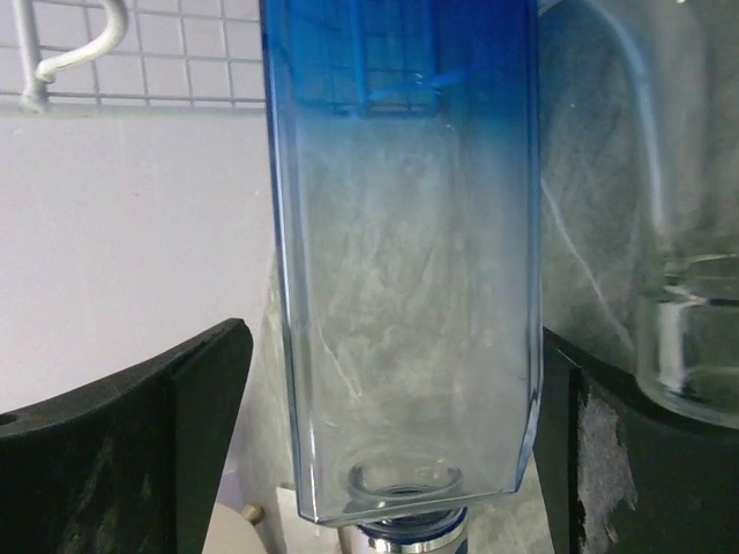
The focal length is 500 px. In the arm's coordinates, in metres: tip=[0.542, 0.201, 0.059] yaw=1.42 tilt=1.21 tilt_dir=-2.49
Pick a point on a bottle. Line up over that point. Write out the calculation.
Bottle: pixel (403, 80)
Going straight down, the gripper lands at: (503, 319)
Gap right in the image ≈ 0.033 m (measured in the arm's xy plane; from this camera angle, the point appears left of the landing spot)
Gap up in the image ≈ 0.066 m
Image right, in the arm's axes = (cos(yaw), sin(yaw)) = (cos(1.42), sin(1.42)) = (0.150, 0.989)
Image up, in the arm's axes = (-sin(yaw), cos(yaw)) = (-0.989, 0.150)
Move = gap right × image right + gap up × image up = 0.033 × (0.150, 0.989) + 0.066 × (-0.989, 0.150) = (-0.060, 0.043) m
New position = tip + move = (0.542, 0.201) + (-0.060, 0.043) = (0.482, 0.244) m
Length of the move = √((-0.060)² + 0.043²) = 0.074 m
Lined up to begin with (within 0.02 m)? 0.074 ≥ 0.02, so no
